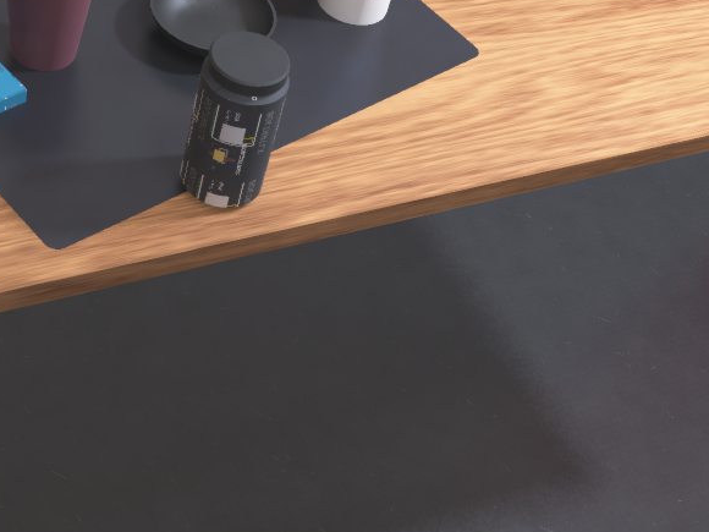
[INFO] the cup at (47, 3) depth estimate: 1.29 m
[INFO] range the spot at (564, 218) to the bowl at (209, 7): 1.31 m
[INFO] the spot at (223, 131) vs the spot at (468, 14) nearer: the spot at (223, 131)
